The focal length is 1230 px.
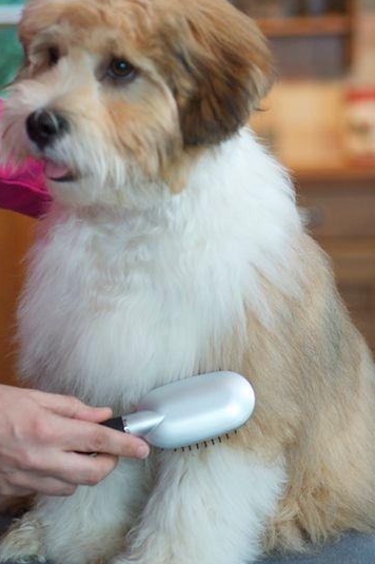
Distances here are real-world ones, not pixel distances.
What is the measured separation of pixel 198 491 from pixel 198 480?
0.01 m

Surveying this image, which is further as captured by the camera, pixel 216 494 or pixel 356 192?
pixel 356 192

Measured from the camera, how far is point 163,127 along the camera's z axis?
126 centimetres

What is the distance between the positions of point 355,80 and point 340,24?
309 mm

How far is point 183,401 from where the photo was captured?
1.25 m

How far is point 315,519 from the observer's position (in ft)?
4.60

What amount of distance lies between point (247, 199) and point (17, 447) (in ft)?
1.21

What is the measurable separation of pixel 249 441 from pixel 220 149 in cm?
31

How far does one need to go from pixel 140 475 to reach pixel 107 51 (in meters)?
0.50

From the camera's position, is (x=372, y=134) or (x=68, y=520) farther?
(x=372, y=134)

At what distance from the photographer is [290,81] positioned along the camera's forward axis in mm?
4550

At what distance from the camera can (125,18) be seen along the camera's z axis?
1.24 metres

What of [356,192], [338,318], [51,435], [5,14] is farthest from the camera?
[5,14]

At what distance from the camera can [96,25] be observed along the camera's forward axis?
1243mm

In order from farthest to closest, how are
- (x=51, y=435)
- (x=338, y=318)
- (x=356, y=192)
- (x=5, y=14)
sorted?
(x=5, y=14), (x=356, y=192), (x=338, y=318), (x=51, y=435)

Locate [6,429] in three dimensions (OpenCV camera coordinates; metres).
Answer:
(-0.18, 0.14, 1.22)

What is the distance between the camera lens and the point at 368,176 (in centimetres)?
388

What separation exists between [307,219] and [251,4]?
10.0ft

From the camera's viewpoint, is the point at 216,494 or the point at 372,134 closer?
the point at 216,494

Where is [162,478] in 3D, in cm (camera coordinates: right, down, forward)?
(-3, 21, 135)

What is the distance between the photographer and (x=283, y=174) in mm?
1450

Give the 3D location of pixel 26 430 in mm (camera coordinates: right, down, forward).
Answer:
(-157, 145, 1220)

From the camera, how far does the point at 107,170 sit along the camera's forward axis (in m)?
1.25
